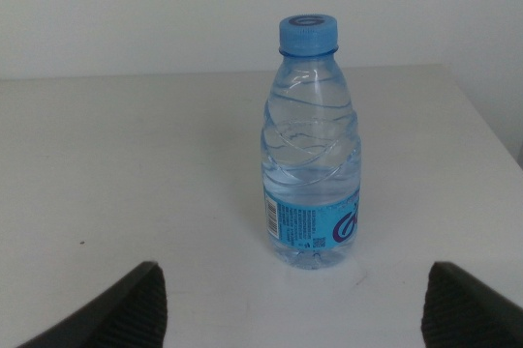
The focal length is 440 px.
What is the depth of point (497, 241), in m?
0.320
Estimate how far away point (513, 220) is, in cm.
33.7
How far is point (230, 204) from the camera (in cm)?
37.1
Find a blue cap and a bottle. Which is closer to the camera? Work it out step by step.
Blue cap: pixel (308, 30), depth ≈ 22.2 cm
Bottle: pixel (310, 141), depth ≈ 25.0 cm
Comparison: 22.2 < 25.0
Answer: blue cap
